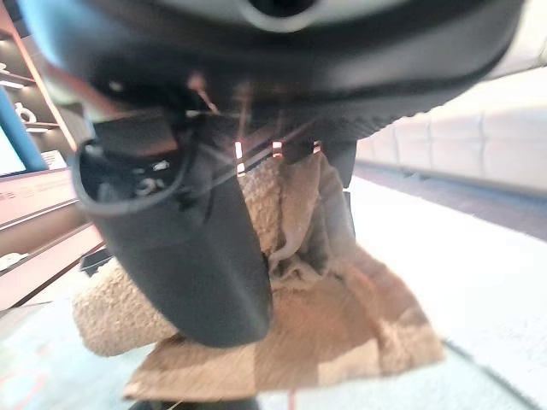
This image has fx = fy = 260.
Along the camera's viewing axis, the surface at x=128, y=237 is 5.2 cm out.
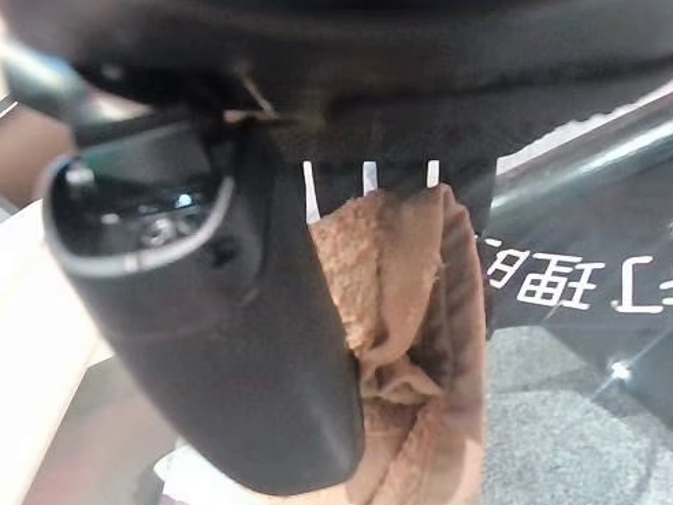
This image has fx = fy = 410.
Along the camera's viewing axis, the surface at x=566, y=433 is 40.1 cm out.
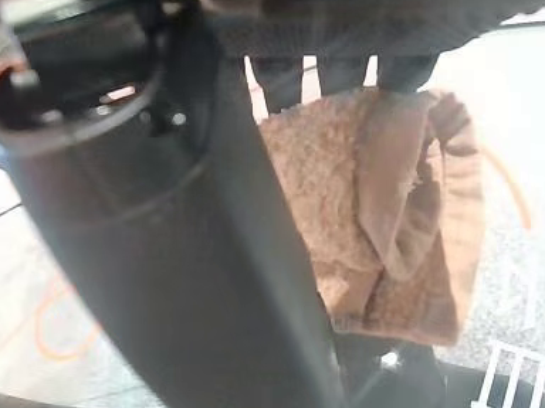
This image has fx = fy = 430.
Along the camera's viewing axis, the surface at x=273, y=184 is 6.9 cm out.
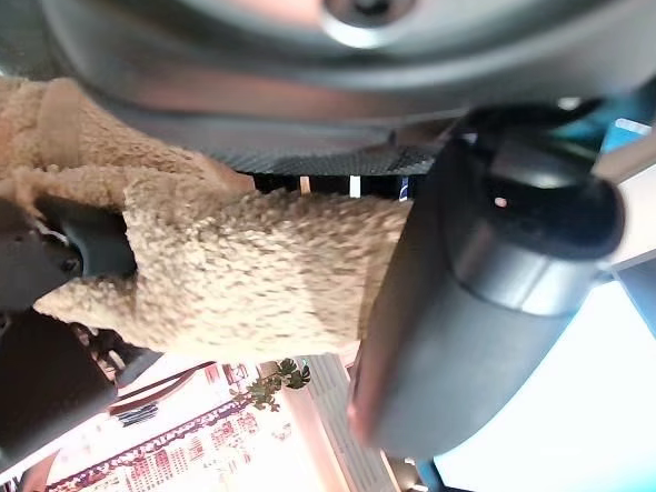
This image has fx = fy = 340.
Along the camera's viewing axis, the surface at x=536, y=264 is 5.2 cm out.
